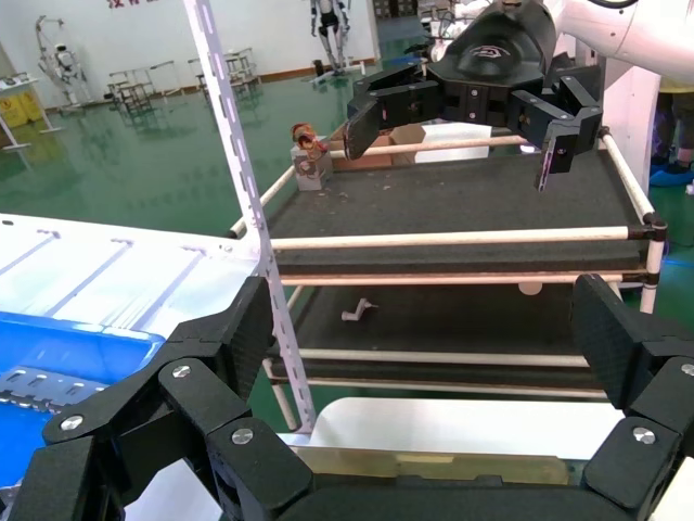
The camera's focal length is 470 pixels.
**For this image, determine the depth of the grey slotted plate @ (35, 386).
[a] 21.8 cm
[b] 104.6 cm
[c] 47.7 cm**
[c] 47.7 cm

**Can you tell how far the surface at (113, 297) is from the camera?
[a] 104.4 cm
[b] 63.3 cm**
[b] 63.3 cm

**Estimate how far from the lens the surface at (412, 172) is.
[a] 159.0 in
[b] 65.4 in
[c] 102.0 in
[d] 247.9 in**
[b] 65.4 in

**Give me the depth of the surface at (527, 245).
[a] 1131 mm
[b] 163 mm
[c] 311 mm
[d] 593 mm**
[a] 1131 mm

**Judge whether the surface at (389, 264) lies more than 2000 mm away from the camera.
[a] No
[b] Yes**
[a] No

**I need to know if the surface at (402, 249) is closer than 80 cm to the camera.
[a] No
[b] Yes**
[a] No

